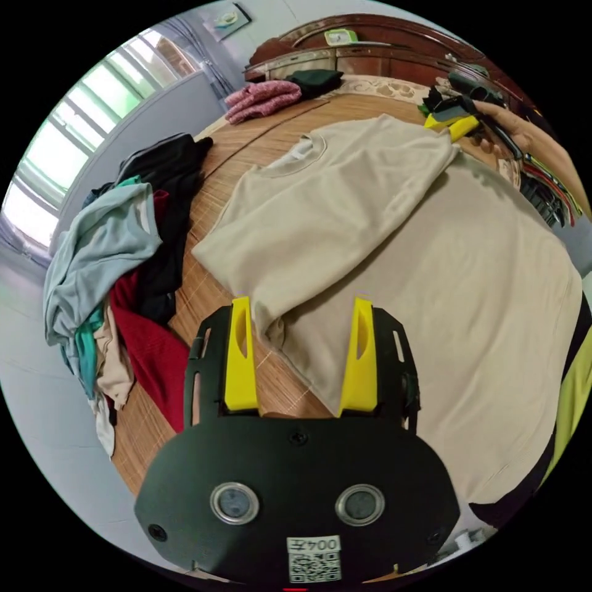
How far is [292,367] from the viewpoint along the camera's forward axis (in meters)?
0.240

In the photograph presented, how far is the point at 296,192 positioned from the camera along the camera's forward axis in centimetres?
29.8

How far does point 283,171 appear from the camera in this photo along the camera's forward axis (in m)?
0.378

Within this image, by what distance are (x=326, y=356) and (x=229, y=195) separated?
505 millimetres

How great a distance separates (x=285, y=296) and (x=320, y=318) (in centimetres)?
6.0

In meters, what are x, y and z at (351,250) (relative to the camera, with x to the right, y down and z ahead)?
(0.078, -0.075, 0.242)

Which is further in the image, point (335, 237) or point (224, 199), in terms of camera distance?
point (224, 199)

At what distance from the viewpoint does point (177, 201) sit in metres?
0.446

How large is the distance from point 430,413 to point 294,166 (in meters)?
0.585

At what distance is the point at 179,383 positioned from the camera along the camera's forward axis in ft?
0.871

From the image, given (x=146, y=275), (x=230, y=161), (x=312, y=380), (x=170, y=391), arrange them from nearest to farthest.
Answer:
(x=312, y=380), (x=170, y=391), (x=146, y=275), (x=230, y=161)

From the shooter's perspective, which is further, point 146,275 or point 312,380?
point 146,275

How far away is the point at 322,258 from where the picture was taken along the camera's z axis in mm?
254

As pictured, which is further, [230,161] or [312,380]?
[230,161]

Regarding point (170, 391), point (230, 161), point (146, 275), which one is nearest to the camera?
point (170, 391)

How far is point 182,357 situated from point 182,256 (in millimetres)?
287

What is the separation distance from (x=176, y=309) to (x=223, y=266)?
194 millimetres

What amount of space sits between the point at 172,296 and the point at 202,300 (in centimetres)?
11.8

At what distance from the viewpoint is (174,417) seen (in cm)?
24.7

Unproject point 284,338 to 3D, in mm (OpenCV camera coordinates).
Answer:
(-20, 55, 255)

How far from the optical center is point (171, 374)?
0.298 m

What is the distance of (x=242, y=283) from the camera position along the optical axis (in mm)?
290

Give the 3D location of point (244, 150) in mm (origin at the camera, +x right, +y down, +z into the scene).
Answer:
(-213, -603, 521)
